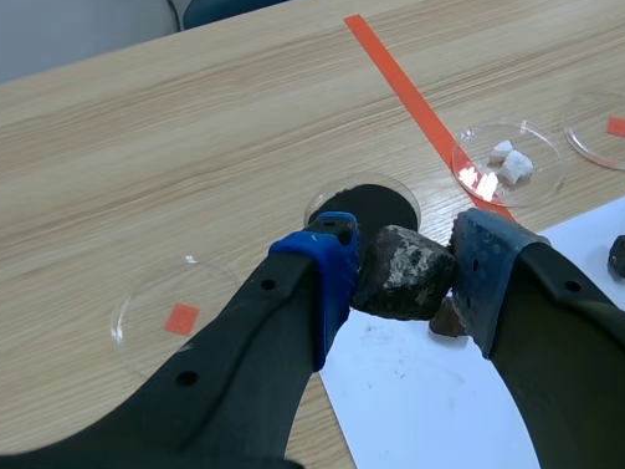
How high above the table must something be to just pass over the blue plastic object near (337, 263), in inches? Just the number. 8.2
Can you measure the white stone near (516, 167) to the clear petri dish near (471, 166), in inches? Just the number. 1.4
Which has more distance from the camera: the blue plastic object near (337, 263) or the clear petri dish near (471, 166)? clear petri dish
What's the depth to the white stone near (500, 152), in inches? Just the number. 15.4
